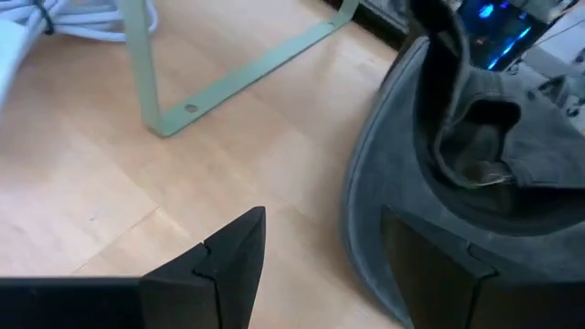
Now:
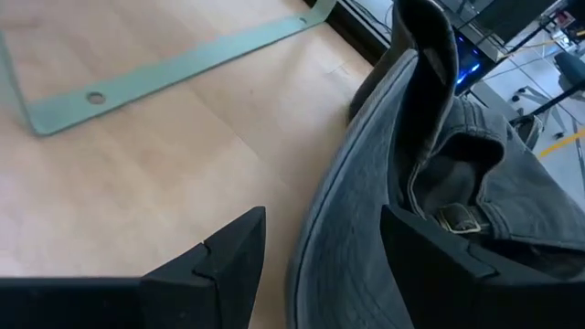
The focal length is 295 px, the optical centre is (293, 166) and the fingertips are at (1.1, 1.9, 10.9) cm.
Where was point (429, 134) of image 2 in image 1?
[447, 104]
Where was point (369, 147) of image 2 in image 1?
[393, 117]
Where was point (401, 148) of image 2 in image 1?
[425, 118]
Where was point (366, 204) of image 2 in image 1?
[396, 161]
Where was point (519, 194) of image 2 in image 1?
[546, 148]
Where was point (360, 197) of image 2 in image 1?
[390, 156]
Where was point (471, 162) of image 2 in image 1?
[493, 124]
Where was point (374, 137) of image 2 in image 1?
[396, 110]
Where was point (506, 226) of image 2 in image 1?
[530, 175]
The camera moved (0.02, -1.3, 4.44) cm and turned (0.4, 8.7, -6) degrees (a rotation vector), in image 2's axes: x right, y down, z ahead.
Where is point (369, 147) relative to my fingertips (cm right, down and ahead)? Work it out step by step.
Match in image 1: (393, 117)
Lens distortion: small
With the camera's turn undone = (393, 117) rotated by (-0.4, -8.7, 6) degrees = (349, 129)
Disparity in x = 349 - 369 = -20 px
Pixels from centre = 349 - 293 = 56 px
Depth = (focal length * move right - pixels from centre * move ahead) / disparity = (295 * 0.02 - 56 * 4.44) / (-20) = (5.9 - 248.64) / (-20) = -242.74 / (-20) = 12.1 cm
Right of the camera = (x - centre x) * depth / focal length = (369 - 293) * 12.1 / 295 = 3.1 cm
Down from the camera = (y - centre y) * depth / focal length = (147 - 166) * 12.1 / 295 = -0.8 cm
From the fingertips = (right, down, depth) - fingertips = (3.1, -0.8, 12.1) - (1.1, 1.9, 10.9) = (2.0, -2.7, 1.2) cm
Is that point where the fingertips would close? no
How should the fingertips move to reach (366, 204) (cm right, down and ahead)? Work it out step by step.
Match in image 1: (396, 161)
Lens distortion: small
With the camera's turn undone = (396, 161) rotated by (-0.4, -8.7, 6) degrees = (348, 171)
Disparity in y = 171 - 204 = -33 px
Pixels from centre = 171 - 166 = 5 px
Depth = (focal length * move down - pixels from centre * move ahead) / disparity = (295 * (-1.3) - 5 * 4.44) / (-33) = (-383.5 - 22.2) / (-33) = -405.7 / (-33) = 12.3 cm
Right of the camera = (x - centre x) * depth / focal length = (366 - 293) * 12.3 / 295 = 3.0 cm
Down from the camera = (y - centre y) * depth / focal length = (204 - 166) * 12.3 / 295 = 1.6 cm
From the fingertips = (right, down, depth) - fingertips = (3.0, 1.6, 12.3) - (1.1, 1.9, 10.9) = (1.9, -0.3, 1.4) cm
Is that point where the fingertips would close? maybe
